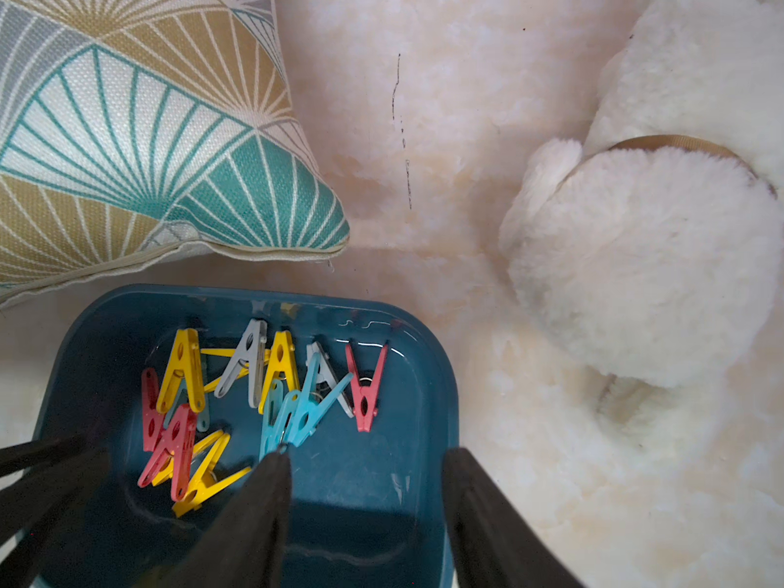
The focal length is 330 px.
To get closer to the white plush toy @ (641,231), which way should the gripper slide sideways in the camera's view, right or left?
right

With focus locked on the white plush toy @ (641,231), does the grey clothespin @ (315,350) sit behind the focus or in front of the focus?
behind the focus

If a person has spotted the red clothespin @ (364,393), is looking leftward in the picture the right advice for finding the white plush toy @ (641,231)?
no

